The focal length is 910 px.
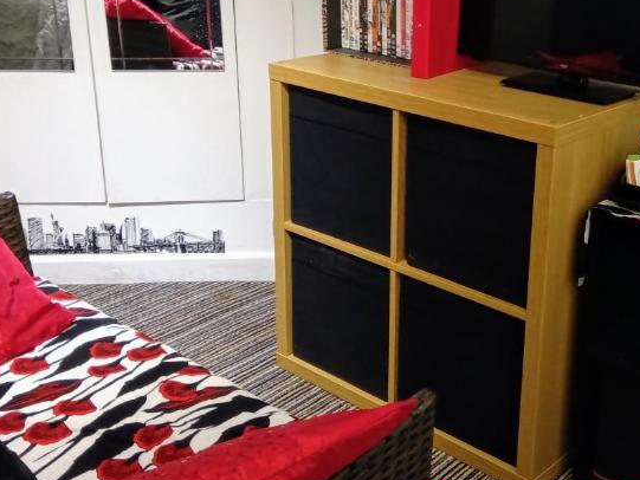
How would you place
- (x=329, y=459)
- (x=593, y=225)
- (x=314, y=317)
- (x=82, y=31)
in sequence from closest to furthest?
(x=329, y=459), (x=593, y=225), (x=314, y=317), (x=82, y=31)

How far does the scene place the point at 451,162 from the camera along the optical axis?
6.71 ft

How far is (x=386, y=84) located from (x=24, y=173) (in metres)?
1.59

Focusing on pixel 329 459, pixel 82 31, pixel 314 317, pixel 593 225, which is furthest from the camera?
pixel 82 31

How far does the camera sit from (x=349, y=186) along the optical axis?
2.34m

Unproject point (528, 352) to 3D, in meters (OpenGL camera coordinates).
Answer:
(0.47, -0.25, -2.01)

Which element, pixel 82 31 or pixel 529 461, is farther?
pixel 82 31

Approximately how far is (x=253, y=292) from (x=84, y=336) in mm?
1241

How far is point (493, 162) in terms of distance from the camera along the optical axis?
195cm

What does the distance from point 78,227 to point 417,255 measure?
1541 mm

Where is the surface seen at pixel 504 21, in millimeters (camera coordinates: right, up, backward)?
(447, 530, -2145)

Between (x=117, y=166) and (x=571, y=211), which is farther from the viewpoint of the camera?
(x=117, y=166)

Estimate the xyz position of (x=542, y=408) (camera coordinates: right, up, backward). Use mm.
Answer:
(511, -388, -2064)

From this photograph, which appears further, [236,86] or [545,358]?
[236,86]

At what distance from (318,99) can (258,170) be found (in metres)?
0.90

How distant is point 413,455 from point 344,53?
4.80ft

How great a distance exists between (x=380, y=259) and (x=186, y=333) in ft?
2.92

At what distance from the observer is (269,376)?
2696 mm

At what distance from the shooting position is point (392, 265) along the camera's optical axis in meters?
2.27

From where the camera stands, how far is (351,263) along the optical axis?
94.5 inches

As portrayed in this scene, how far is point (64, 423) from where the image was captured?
172 centimetres

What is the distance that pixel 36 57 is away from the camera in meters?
3.11

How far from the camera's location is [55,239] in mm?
3328
